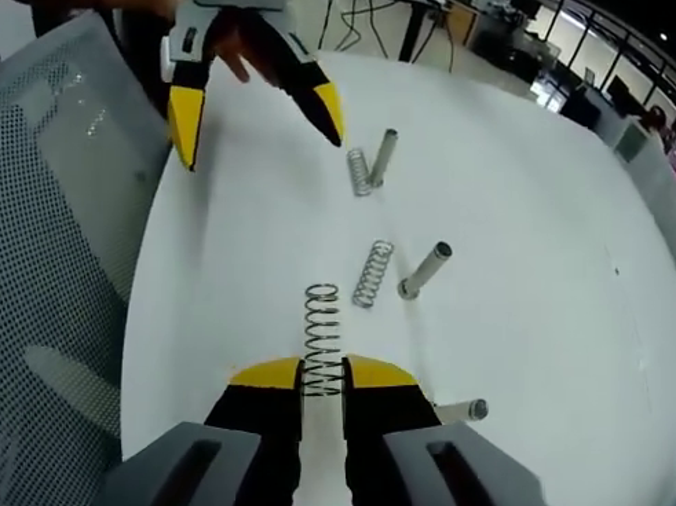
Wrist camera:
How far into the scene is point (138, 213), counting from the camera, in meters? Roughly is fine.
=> 0.21
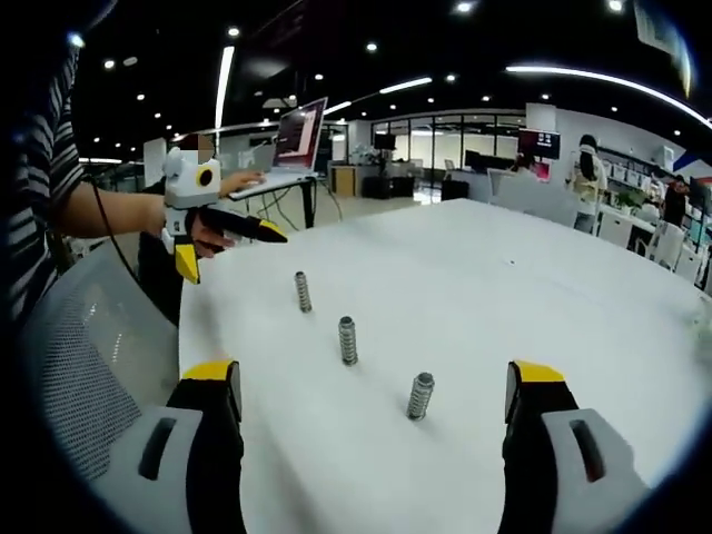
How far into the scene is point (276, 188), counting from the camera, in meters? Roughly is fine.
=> 0.59
